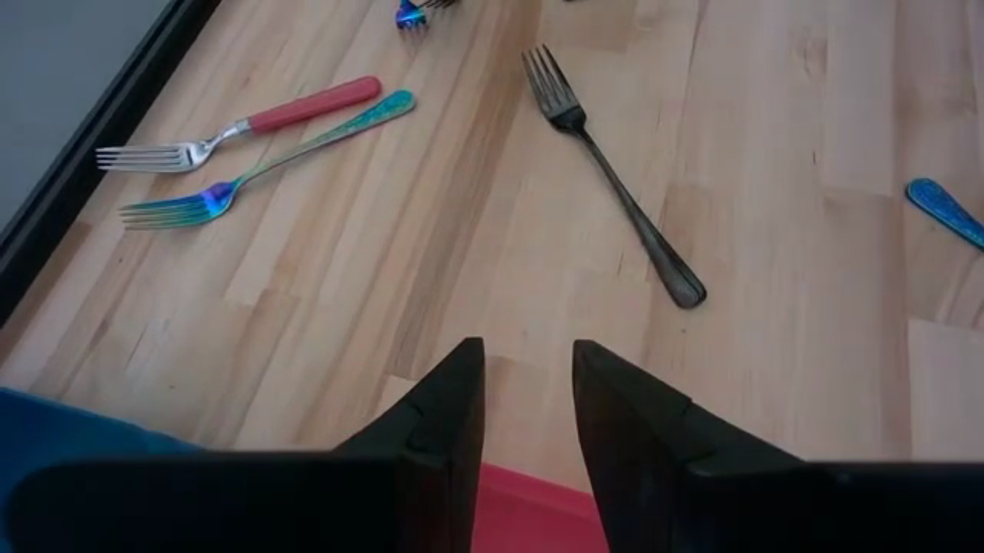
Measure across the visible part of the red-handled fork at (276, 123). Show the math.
Real span ≈ 19.3 cm
Endpoints: (106, 170), (378, 96)
Span in pixels = √((378 - 106)² + (170 - 96)²) = 282 px
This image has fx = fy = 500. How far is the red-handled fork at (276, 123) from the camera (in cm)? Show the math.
Distance from the camera = focal length · real span / span in pixels = 500 · 19.3 / 282 = 34.2 cm
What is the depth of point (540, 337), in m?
0.285
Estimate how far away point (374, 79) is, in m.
0.363
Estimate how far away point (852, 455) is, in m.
0.250
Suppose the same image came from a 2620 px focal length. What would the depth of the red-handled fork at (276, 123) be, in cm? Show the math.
Distance from the camera = focal length · real span / span in pixels = 2620 · 19.3 / 282 = 179.3 cm
